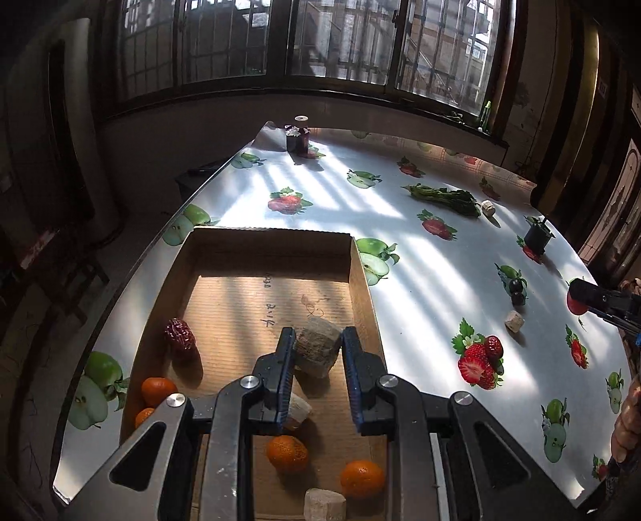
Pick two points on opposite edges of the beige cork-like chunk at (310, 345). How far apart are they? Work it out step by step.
True span: about 2.0 cm
Opposite edges: (296, 341), (337, 353)
Span in the image = sqrt((337 - 296)^2 + (353 - 341)^2) = 43 px
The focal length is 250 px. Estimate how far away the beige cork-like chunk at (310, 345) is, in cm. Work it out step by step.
Depth = focal length * true span / span in the image = 250 * 2.0 / 43 = 11.6 cm
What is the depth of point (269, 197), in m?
0.409
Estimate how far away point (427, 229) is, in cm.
38.7
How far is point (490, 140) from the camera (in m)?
1.002
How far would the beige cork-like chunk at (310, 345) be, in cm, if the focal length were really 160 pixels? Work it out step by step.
Depth = focal length * true span / span in the image = 160 * 2.0 / 43 = 7.4 cm
